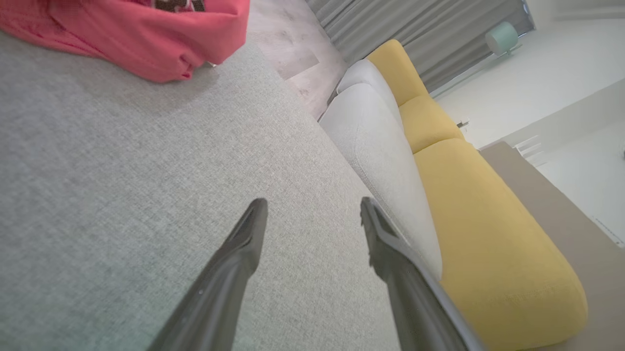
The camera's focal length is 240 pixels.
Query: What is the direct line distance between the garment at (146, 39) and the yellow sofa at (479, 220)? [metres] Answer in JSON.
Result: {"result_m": 1.087}
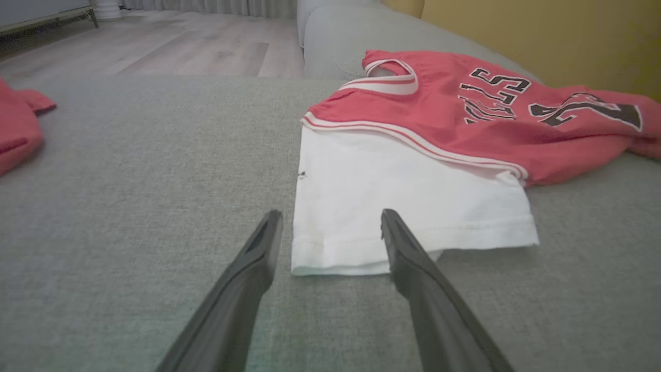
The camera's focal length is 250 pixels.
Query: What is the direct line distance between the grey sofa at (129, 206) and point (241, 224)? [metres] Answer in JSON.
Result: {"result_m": 0.063}
